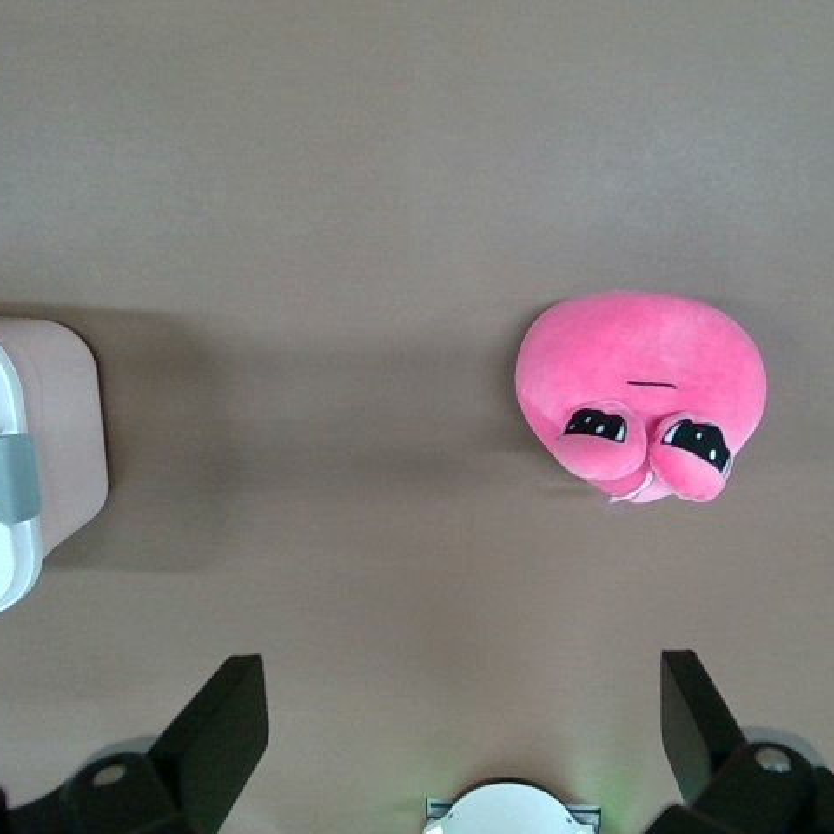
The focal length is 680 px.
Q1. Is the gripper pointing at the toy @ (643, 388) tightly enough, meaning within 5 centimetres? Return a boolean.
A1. false

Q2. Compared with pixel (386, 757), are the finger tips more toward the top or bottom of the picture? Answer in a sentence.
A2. The finger tips are closer to the top edge than pixel (386, 757).

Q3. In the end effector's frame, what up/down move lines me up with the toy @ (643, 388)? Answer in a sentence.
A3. In the gripper frame, the vertical correction needed to align with the toy @ (643, 388) is 0.046 metres up.

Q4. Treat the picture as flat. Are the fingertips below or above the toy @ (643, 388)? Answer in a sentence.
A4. In the picture, the fingertips are below the toy @ (643, 388).

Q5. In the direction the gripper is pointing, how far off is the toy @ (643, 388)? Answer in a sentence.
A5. The approach-axis offset between the TCP and the toy @ (643, 388) is 0.308 metres.

